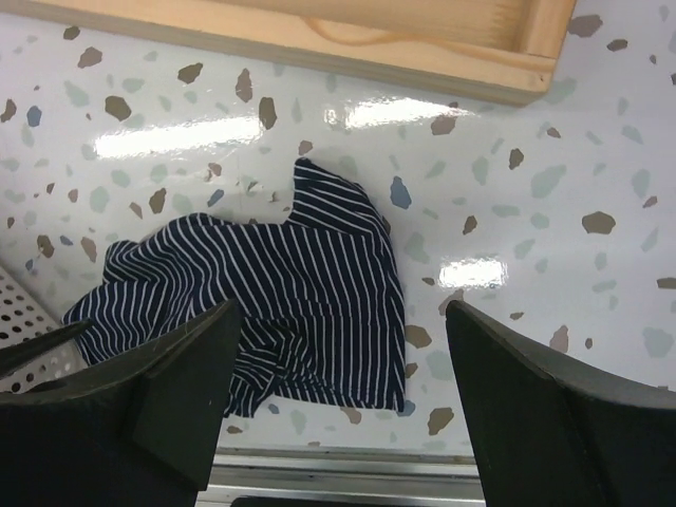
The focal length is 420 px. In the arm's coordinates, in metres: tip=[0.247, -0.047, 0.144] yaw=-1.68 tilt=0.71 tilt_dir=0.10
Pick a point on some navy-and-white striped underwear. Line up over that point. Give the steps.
Navy-and-white striped underwear: pixel (313, 280)
Spot straight below the gripper: (377, 256)
Error right in the image ≈ -0.041 m
Error up in the image ≈ -0.016 m
Image right, in the arm's axes = (cos(yaw), sin(yaw)) = (cos(-1.68), sin(-1.68)) = (-0.109, -0.994)
Image up, in the arm's axes = (-sin(yaw), cos(yaw)) = (0.994, -0.109)
Move = error right * image right + error up * image up = -0.041 * (-0.109, -0.994) + (-0.016) * (0.994, -0.109) = (-0.011, 0.042) m
Goal = tip + move = (0.247, -0.047) + (-0.011, 0.042) = (0.236, -0.005) m
Distance to move = sqrt((-0.011)^2 + 0.042^2) = 0.043 m
Lined up before the move (within 0.02 m)? 0.043 >= 0.02, so no
